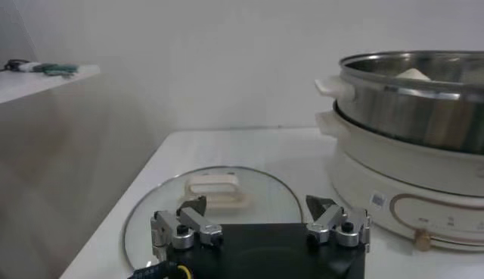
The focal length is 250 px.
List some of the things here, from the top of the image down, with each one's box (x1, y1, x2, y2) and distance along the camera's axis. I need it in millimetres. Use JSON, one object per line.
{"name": "white shelf", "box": [0, 65, 100, 103], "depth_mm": 404}
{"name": "white food item", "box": [396, 68, 431, 81], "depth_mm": 413}
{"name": "white electric cooker", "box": [316, 111, 484, 251], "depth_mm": 298}
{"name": "glass pot lid", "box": [122, 167, 303, 269], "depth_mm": 392}

